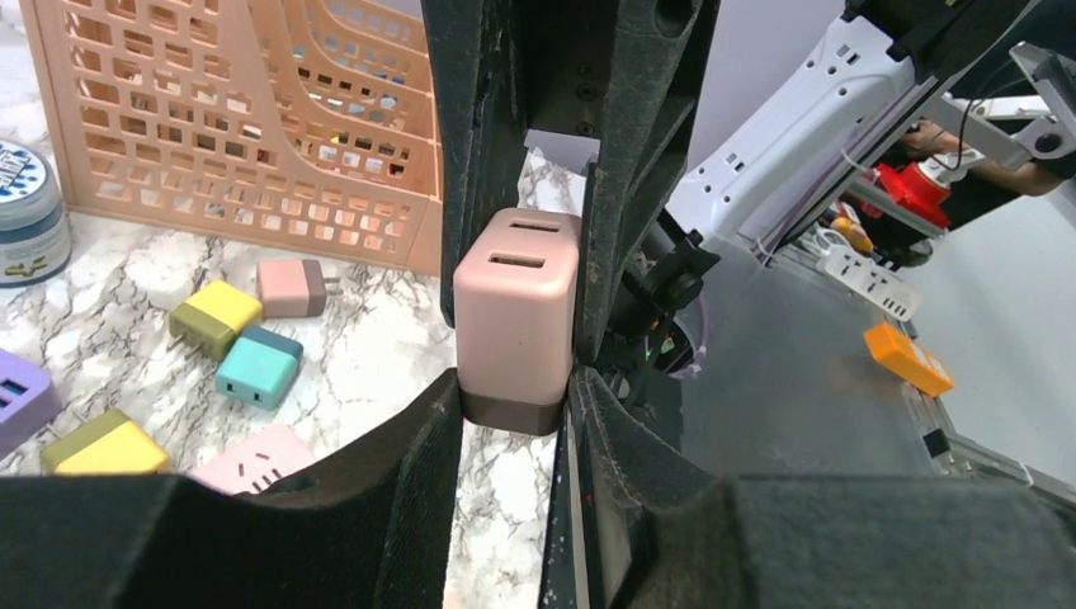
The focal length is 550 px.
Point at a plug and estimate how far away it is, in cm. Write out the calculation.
Pixel: (259, 367)
Endpoints: (245, 403), (272, 333)
Size in the image = sqrt((272 - 245)^2 + (403 - 333)^2) = 75 px
Actual size: about 5.0 cm
Distance from the camera = focal length * actual size / size in the image = 550 * 5.0 / 75 = 36.7 cm
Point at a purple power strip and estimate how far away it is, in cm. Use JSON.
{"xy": [32, 406], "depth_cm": 29.9}
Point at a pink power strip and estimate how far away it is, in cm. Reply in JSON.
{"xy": [270, 456], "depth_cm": 33.3}
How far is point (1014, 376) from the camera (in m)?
1.97
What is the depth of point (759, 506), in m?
0.03
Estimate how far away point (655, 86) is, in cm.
11.8
